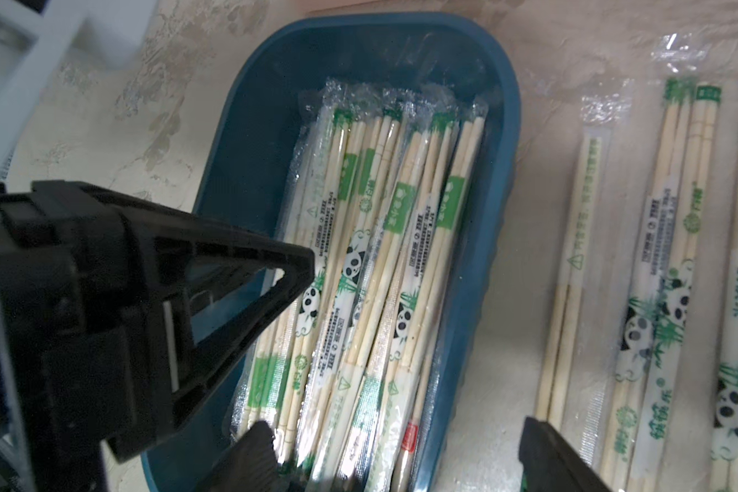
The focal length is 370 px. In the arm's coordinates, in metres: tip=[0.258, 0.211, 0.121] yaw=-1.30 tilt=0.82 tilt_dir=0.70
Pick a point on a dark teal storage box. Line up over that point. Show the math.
Dark teal storage box: pixel (408, 50)
Going straight down, the gripper lands at: (448, 425)
Offset right in the picture ≈ -0.018 m
Offset up in the picture ≈ 0.156 m
Picture right, in the arm's axes = (cos(yaw), sin(yaw)) = (cos(-1.30), sin(-1.30)) = (0.267, -0.964)
Picture up, in the arm's axes = (-sin(yaw), cos(yaw)) = (0.964, 0.267)
Move = offset right · picture right + offset up · picture up = -0.018 · (0.267, -0.964) + 0.156 · (0.964, 0.267) = (0.146, 0.059) m
Target = tip + move = (0.258, 0.211) + (0.146, 0.059) = (0.404, 0.270) m
Length of the move = √(0.146² + 0.059²) = 0.157 m
Lined up to begin with (within 0.02 m)? 0.157 ≥ 0.02, so no
